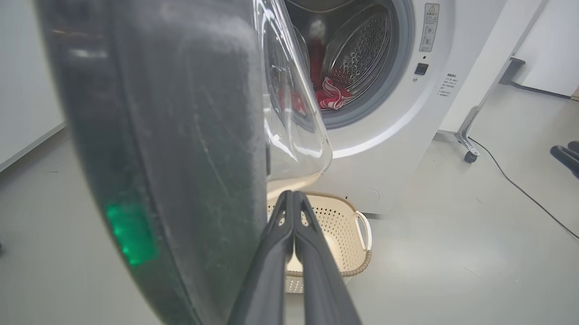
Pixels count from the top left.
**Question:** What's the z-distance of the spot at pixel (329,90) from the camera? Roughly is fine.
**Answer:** 56 cm

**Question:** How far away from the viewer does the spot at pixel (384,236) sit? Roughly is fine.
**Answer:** 64 cm

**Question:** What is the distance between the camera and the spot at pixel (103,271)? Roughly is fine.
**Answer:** 48 cm

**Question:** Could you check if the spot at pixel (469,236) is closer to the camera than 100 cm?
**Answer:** yep

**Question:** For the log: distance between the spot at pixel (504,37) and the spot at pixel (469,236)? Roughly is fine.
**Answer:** 79 cm

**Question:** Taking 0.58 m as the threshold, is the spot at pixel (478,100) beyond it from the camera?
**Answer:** yep

